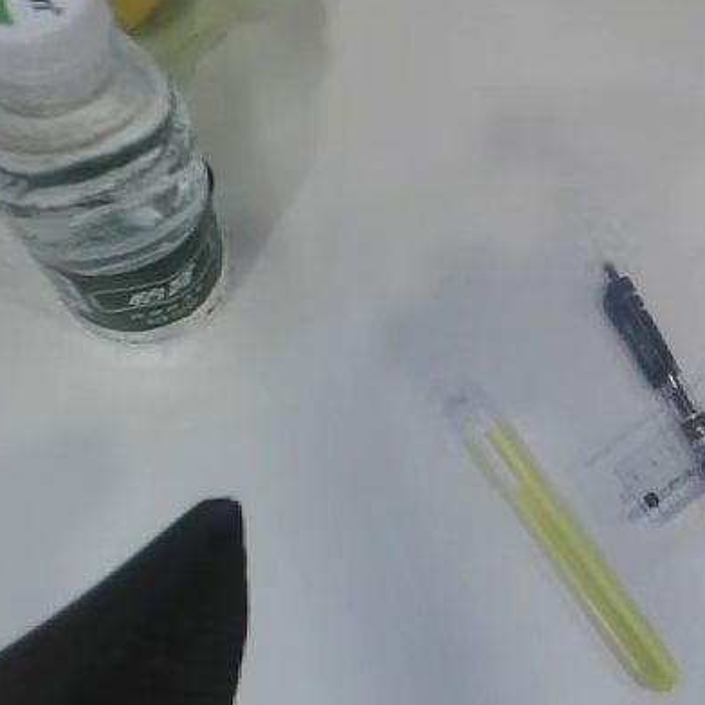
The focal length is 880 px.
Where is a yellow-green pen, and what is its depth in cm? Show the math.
Location: (494, 446)
Endpoints: (457, 396), (671, 686)
Span in the image = √((671 − 457)² + (686 − 396)²) = 360 px
Real span ≈ 13.4 cm
Distance = focal length × real span ÷ span in the image = 880 × 13.4 ÷ 360 = 32.8 cm
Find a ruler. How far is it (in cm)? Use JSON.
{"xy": [646, 469], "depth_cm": 36.0}
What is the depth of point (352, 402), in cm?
34.9
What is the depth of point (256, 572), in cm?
32.1
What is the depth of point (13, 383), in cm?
33.0
